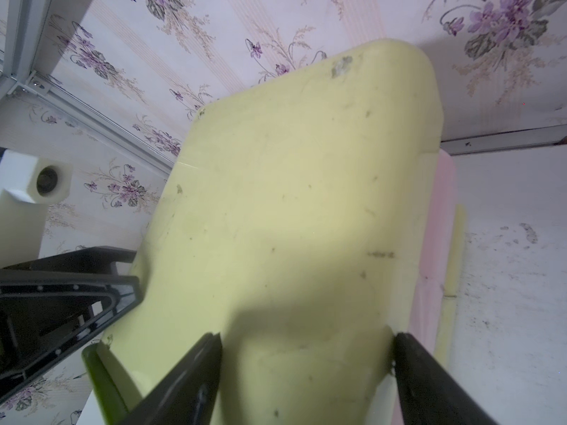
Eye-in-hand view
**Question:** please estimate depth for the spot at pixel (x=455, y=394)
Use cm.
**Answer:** 6.1 cm.

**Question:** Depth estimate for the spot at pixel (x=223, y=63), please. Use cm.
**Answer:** 35.4 cm.

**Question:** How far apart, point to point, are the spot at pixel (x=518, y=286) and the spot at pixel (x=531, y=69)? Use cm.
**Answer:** 20.3 cm.

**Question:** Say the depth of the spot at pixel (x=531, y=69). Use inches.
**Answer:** 8.7 in.

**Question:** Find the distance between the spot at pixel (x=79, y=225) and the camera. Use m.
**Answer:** 0.608 m.

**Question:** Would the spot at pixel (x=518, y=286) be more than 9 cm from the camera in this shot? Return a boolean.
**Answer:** True

